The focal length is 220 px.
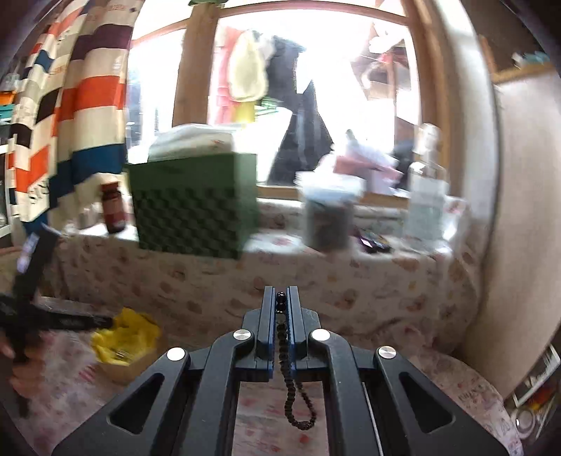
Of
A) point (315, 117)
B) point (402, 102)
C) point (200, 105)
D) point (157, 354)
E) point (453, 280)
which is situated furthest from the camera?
point (402, 102)

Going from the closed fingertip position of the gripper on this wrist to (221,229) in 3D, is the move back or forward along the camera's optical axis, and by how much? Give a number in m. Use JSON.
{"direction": "forward", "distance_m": 0.132}

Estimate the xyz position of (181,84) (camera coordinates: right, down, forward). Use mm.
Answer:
(-229, -352, 366)

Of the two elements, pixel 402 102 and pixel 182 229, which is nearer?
pixel 182 229

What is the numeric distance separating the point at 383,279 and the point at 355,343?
11.6cm

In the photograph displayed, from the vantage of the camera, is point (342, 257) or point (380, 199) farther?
point (380, 199)

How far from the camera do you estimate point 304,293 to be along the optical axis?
0.308 meters

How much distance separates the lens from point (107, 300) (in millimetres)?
375

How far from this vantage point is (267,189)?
425 millimetres

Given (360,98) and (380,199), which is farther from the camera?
(360,98)

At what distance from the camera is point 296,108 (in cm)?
68.4

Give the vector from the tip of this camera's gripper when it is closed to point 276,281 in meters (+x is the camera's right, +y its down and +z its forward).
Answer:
(-0.008, 0.027, 0.176)

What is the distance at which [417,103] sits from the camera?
1.105 feet

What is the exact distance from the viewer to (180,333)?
312mm

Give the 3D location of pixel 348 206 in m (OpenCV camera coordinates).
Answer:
(0.093, -0.042, 0.284)

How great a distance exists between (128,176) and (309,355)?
316mm

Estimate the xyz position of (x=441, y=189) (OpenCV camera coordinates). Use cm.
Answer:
(26.5, -7.8, 27.6)

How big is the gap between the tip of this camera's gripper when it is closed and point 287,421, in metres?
0.182

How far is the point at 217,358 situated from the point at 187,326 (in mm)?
326

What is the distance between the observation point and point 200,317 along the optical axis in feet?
1.144

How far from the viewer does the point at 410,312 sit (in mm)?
303

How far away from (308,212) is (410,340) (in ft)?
0.863

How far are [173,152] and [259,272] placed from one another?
0.211 metres

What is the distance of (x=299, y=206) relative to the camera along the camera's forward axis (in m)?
0.388

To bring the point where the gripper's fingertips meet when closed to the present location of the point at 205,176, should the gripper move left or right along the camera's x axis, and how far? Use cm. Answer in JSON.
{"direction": "left", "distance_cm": 9.0}

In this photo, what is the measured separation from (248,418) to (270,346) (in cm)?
20.3

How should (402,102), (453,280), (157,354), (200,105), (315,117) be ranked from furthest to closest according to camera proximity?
(402,102)
(315,117)
(200,105)
(453,280)
(157,354)
